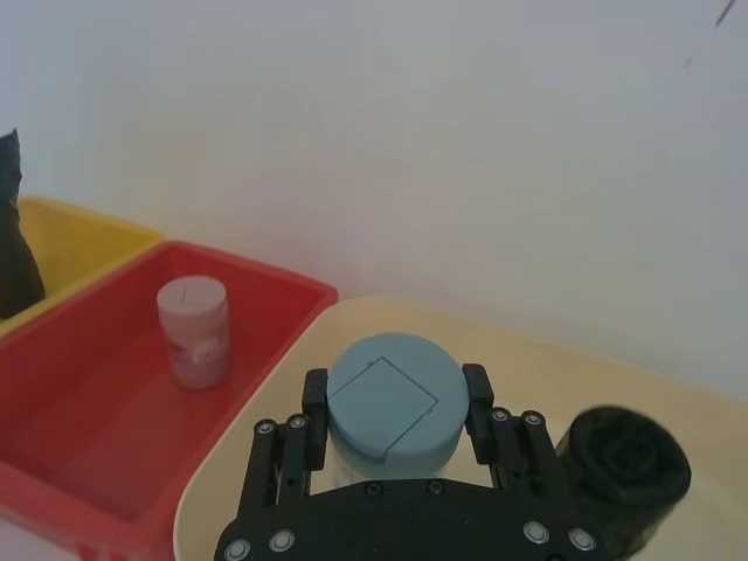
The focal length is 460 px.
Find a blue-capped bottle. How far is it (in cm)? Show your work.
Location: (390, 409)
Edge pixels: (329, 407), (468, 403)
Apparent span = √((468 − 329)² + (407 − 403)²) = 139 px
Real span ≈ 4.6 cm
Depth = focal length × real span ÷ apparent span = 460 × 4.6 ÷ 139 = 15.2 cm
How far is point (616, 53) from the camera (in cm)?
29.2
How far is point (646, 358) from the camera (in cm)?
38.8
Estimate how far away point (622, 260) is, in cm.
35.7
